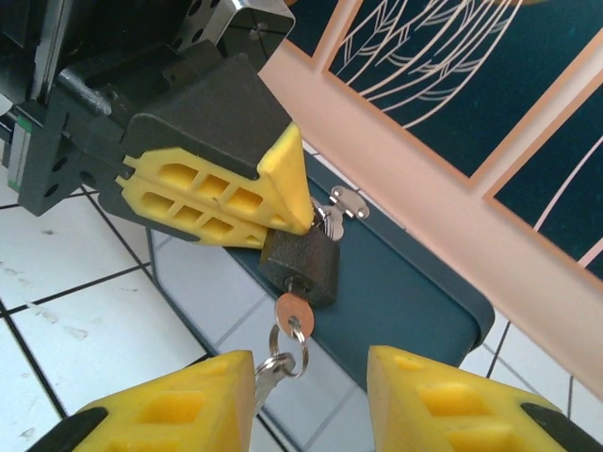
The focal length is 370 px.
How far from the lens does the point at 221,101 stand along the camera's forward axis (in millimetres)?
119

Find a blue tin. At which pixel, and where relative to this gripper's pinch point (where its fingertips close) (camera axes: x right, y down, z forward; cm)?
(405, 282), offset (4.4, -1.1, 7.2)

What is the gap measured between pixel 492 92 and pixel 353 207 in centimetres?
45.4

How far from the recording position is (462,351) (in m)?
0.157

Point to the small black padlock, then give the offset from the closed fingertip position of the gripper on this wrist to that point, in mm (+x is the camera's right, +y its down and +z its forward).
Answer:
[301,266], offset (-2, -21, 41)

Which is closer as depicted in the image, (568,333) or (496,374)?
(496,374)

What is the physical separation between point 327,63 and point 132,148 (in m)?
0.618

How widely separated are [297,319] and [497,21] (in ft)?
1.798

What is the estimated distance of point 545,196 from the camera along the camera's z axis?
508 millimetres

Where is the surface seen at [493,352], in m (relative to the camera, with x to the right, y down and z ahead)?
(0.240, 0.154, 0.462)

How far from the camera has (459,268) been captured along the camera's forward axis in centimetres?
59.3

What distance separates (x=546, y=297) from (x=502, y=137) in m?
0.239

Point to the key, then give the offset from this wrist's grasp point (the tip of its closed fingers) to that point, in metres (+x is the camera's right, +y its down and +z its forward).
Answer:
[293, 309], offset (-0.005, -0.006, 0.042)

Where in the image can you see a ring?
(290, 350)

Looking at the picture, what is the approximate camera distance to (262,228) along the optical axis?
13.9 centimetres

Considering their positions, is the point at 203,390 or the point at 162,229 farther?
the point at 162,229

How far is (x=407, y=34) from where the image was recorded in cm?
56.6

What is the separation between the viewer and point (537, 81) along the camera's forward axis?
48.5cm

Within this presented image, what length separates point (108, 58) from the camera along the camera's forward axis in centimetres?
10.6

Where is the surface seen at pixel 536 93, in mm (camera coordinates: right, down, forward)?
(312, -181, 489)

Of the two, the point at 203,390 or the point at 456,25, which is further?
the point at 456,25
